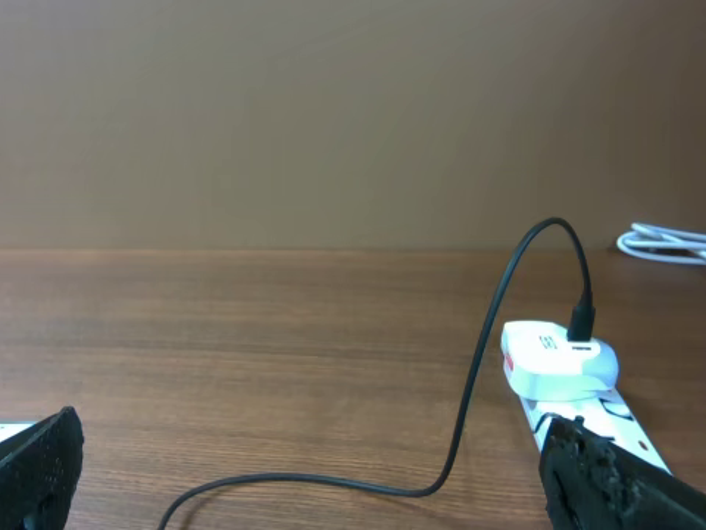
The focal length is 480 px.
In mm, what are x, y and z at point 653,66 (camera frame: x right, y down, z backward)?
(329, -218, -549)

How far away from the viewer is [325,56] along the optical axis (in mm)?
543

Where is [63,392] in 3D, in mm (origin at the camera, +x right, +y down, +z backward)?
(-244, 107, -381)

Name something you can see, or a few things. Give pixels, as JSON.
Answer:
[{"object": "cable", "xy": [466, 398]}]

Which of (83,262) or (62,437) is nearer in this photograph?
(62,437)

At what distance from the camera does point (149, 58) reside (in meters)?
0.54

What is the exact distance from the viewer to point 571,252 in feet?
2.09

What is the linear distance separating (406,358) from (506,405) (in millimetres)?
91

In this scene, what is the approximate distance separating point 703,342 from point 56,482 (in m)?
0.53

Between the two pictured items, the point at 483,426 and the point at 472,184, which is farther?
the point at 472,184

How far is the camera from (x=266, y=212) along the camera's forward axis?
2.062 ft

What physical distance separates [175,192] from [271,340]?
285 mm

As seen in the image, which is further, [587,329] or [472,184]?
[472,184]

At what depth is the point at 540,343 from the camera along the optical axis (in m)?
0.35

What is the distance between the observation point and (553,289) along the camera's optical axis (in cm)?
54.8

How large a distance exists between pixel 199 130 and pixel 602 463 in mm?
587

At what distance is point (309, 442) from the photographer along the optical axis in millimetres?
339

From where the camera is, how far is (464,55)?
0.54 meters
